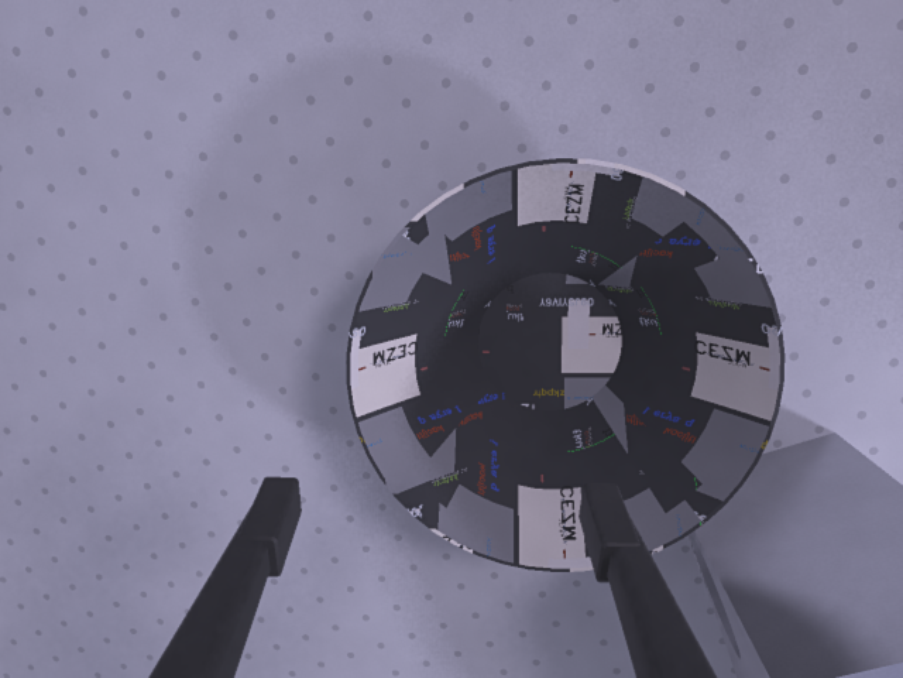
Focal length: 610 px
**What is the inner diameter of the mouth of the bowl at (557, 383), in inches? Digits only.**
5.8

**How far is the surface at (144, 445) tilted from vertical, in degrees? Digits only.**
90

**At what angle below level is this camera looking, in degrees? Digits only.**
74

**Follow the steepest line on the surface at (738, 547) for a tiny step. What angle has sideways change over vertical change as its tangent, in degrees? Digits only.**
0

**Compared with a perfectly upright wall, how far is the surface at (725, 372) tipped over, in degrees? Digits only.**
38

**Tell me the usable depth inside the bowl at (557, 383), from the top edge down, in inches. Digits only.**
2.1

